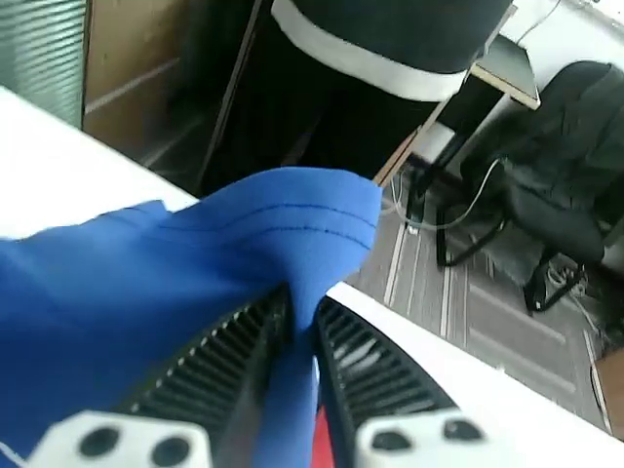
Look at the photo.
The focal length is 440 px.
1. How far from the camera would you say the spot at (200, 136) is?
~2.12 m.
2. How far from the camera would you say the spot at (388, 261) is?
~1.67 m.
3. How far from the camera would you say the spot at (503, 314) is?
~1.74 m.
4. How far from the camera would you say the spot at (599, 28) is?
~1.80 m.
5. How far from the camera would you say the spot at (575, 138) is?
~1.83 m.
